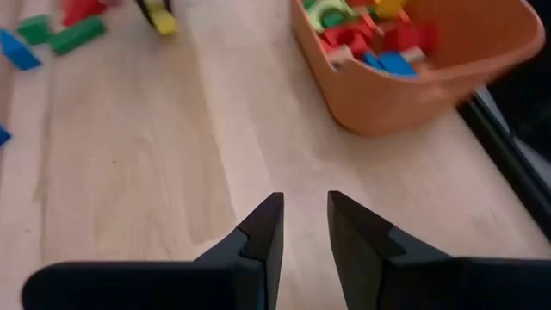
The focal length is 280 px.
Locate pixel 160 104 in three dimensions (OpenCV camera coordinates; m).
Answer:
(-0.145, -0.064, 0.347)

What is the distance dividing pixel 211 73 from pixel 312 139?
0.531 feet

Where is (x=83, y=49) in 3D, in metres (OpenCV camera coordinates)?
(-0.270, -0.149, 0.386)

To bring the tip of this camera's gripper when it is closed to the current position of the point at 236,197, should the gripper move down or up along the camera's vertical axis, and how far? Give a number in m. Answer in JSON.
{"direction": "down", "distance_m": 0.026}

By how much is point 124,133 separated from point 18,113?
13.8 centimetres

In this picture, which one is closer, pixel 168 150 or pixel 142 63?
pixel 168 150

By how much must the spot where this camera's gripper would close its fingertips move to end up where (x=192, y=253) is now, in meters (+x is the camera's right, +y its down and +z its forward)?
(-0.093, 0.076, 0.161)

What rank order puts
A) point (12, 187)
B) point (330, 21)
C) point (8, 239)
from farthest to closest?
point (330, 21) → point (12, 187) → point (8, 239)

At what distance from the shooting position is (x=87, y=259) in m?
0.266

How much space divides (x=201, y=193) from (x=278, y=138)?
4.22 inches

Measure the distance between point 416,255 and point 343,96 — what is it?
241 mm

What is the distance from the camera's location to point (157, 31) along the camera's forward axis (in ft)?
1.317

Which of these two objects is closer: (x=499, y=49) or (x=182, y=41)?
(x=499, y=49)

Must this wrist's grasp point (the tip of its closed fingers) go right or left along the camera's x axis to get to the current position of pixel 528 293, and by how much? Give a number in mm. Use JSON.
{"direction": "right", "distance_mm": 22}

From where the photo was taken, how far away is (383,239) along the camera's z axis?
68 mm

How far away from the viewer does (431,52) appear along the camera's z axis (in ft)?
1.176

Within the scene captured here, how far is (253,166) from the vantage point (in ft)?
1.024

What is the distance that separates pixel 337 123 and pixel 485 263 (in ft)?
1.021

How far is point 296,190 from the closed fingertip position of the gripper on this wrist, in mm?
193

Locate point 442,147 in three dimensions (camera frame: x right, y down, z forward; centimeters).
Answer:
(19.4, -1.0, 32.6)

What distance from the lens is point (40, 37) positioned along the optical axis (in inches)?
15.08

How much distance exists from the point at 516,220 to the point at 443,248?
89mm

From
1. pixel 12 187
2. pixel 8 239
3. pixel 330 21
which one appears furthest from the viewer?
pixel 330 21

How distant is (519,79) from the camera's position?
1217 millimetres

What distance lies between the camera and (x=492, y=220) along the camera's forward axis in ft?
0.948

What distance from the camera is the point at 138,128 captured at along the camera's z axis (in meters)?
0.331

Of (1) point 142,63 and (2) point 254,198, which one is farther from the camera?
(1) point 142,63
